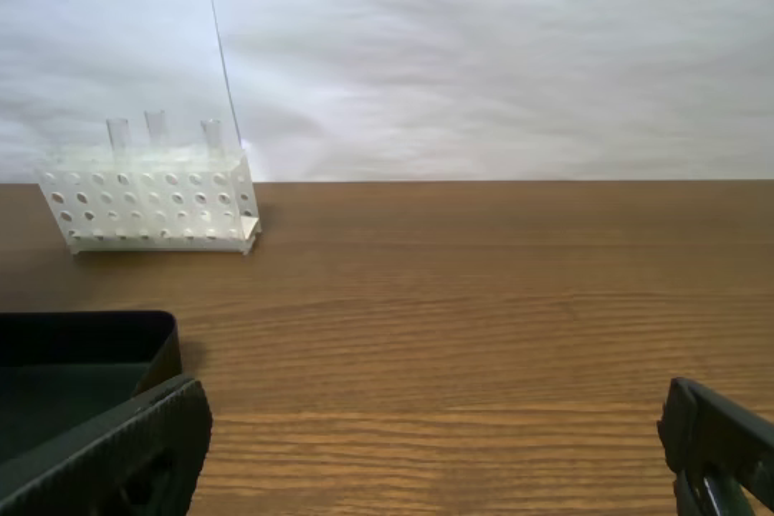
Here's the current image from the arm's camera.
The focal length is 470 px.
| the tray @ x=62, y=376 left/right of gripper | left |
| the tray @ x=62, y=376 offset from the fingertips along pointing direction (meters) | 0.142 |
